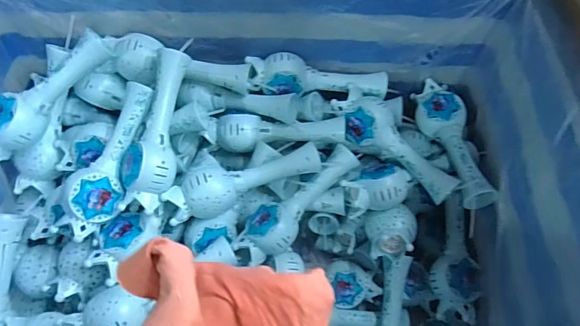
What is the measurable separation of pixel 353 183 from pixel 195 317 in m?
0.417

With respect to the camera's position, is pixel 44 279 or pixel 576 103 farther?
pixel 44 279

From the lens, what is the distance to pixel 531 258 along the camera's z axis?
495mm

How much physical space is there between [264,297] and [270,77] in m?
0.441

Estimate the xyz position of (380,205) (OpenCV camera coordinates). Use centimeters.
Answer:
(13.6, 6.3, 60.0)

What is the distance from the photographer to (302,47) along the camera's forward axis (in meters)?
0.662

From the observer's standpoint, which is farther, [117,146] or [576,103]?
[117,146]

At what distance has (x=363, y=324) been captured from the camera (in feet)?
2.148

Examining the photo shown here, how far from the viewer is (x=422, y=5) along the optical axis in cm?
57.7

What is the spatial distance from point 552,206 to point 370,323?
331 mm

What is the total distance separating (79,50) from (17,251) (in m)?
0.305

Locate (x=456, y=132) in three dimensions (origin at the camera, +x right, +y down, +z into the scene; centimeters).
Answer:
(27.4, -4.9, 66.3)

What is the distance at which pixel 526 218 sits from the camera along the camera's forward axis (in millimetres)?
509

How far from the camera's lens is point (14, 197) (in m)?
0.680

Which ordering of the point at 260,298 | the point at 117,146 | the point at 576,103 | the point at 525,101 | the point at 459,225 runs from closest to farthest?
the point at 260,298
the point at 576,103
the point at 525,101
the point at 117,146
the point at 459,225

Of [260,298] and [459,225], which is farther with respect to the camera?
[459,225]

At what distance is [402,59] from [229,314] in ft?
1.703

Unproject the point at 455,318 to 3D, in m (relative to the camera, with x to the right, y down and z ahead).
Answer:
(0.268, 0.250, 0.638)

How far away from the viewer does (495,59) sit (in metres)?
0.605

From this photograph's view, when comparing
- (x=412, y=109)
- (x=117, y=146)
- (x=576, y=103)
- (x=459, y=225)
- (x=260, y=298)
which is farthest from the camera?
(x=412, y=109)

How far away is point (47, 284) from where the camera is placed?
600mm

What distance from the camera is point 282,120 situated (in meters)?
0.656

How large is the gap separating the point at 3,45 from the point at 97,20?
0.513ft
